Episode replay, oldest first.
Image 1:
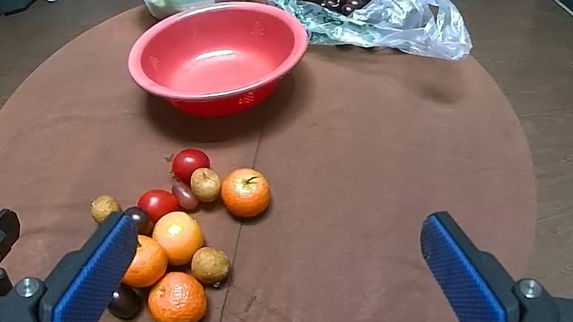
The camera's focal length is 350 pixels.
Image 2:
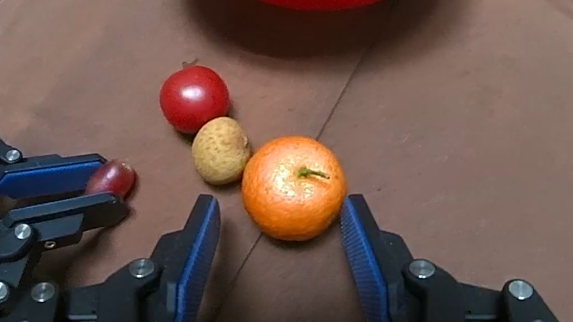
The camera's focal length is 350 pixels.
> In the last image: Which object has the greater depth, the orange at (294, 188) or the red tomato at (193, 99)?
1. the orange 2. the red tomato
2
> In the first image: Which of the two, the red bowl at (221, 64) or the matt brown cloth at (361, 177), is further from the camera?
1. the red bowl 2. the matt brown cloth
1
